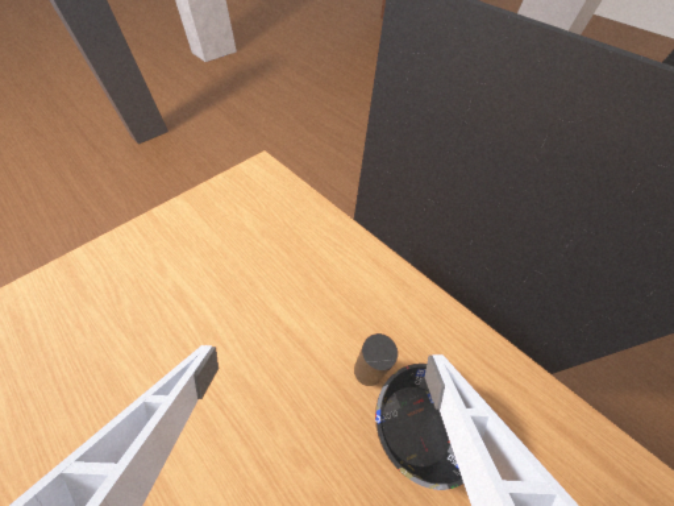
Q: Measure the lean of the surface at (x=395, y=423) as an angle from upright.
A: about 90 deg
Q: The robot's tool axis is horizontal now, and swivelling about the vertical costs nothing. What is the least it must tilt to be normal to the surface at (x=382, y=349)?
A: about 90 deg
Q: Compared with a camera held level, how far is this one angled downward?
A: about 56 deg
